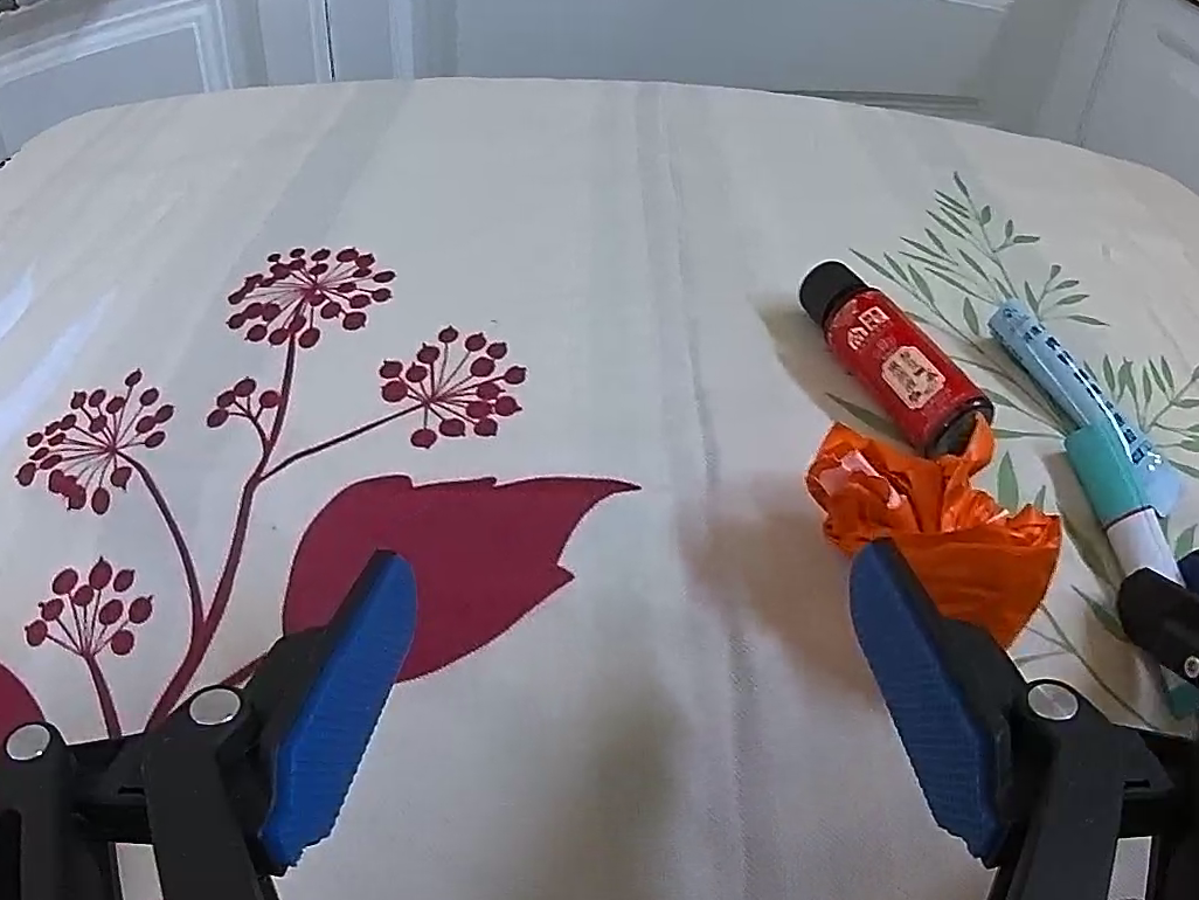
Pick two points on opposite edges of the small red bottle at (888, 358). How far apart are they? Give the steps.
Real size ≈ 2.2 cm
Endpoints: (862, 385), (919, 328)
Size in the image = sqrt((919 - 862)^2 + (385 - 328)^2) = 81 px
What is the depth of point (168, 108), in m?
0.32
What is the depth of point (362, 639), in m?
0.09
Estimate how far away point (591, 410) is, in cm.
18.8
